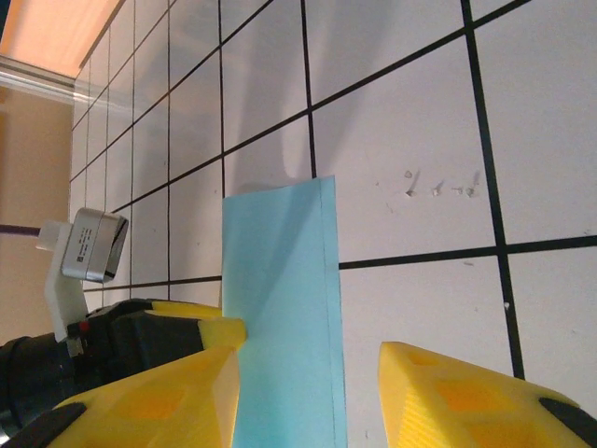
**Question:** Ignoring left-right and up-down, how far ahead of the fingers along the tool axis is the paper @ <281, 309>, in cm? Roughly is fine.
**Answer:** 12

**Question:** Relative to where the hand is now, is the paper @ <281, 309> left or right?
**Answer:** left

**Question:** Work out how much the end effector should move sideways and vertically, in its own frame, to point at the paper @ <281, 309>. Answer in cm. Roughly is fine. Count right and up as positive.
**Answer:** (-1, -8)

